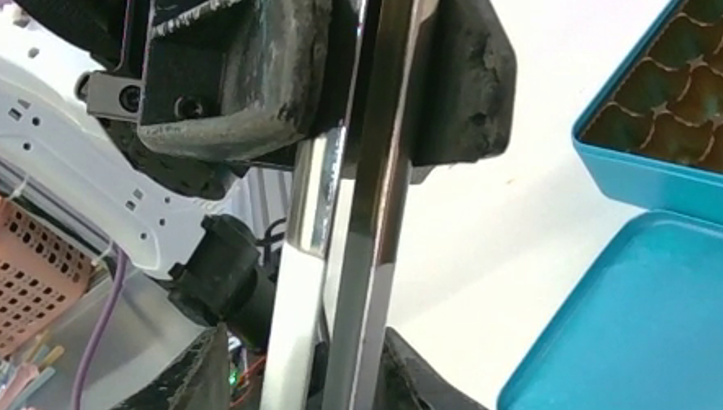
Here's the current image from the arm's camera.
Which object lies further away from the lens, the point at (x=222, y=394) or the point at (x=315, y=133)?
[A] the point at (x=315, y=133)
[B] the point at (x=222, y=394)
[B]
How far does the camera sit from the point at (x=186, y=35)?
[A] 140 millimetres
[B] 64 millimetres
[A]
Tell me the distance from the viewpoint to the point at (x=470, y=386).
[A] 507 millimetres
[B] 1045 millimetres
[A]
